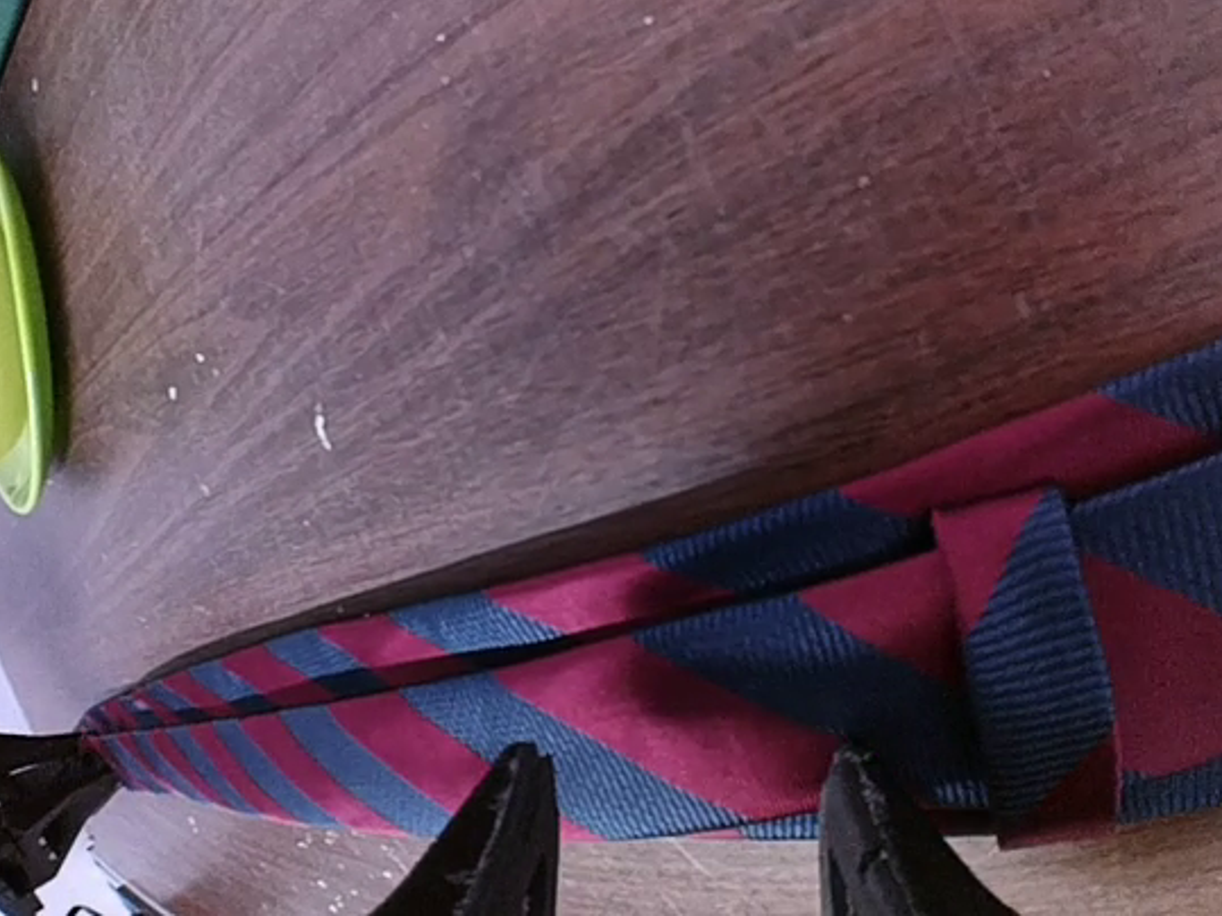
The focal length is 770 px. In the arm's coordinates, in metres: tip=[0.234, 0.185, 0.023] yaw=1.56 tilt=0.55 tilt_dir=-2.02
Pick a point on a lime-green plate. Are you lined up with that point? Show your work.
Lime-green plate: at (14, 484)
Where the gripper would land: (698, 764)
Offset right in the image ≈ -0.291 m
Offset up in the image ≈ -0.010 m (measured parallel to the ground, though from here the point appears above the landing spot)
Image right, in the arm's axes = (cos(yaw), sin(yaw)) = (cos(1.56), sin(1.56)) = (0.011, 1.000)
Image up, in the arm's axes = (-sin(yaw), cos(yaw)) = (-1.000, 0.011)
Move = offset right · image right + offset up · image up = -0.291 · (0.011, 1.000) + (-0.010) · (-1.000, 0.011) = (0.007, -0.291) m
New position = tip + move = (0.234, 0.185) + (0.007, -0.291) = (0.241, -0.106) m
Length of the move = √(0.007² + (-0.291)²) = 0.291 m
Lined up (within 0.02 m)? 0.291 ≥ 0.02, so no
